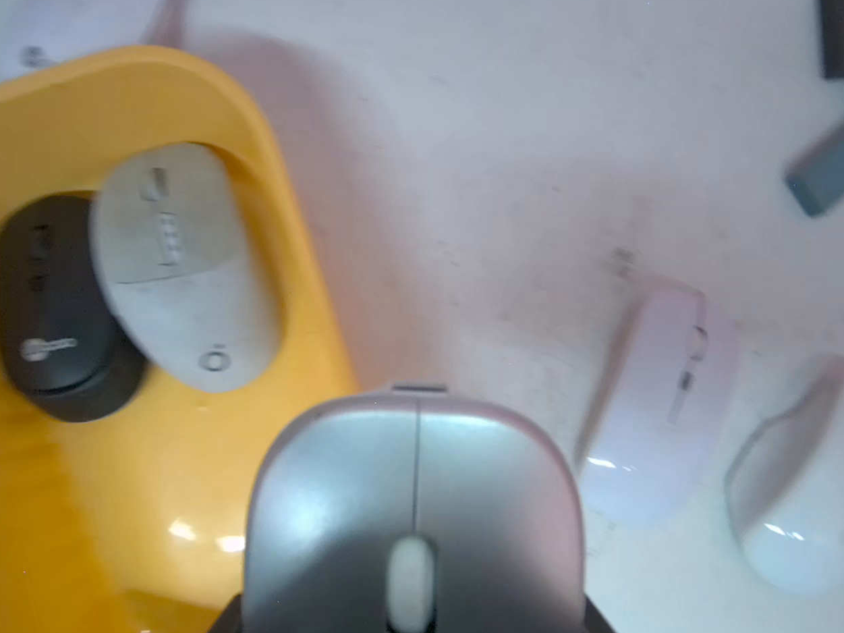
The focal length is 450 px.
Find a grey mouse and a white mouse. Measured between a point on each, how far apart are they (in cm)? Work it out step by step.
Grey mouse: pixel (413, 605), depth: about 7.6 cm
White mouse: pixel (179, 268), depth: about 18.7 cm
Offset in the image plane: about 12.2 cm
Depth offset = 18.7 - 7.6 = 11.1 cm
Straight-line distance = sqrt(offset in the image plane^2 + depth offset^2) = sqrt(12.2^2 + 11.1^2) = 16.5 cm
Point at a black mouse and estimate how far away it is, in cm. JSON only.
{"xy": [71, 360], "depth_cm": 20.4}
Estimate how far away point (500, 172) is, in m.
0.241
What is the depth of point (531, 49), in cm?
24.1
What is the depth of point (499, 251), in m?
0.241
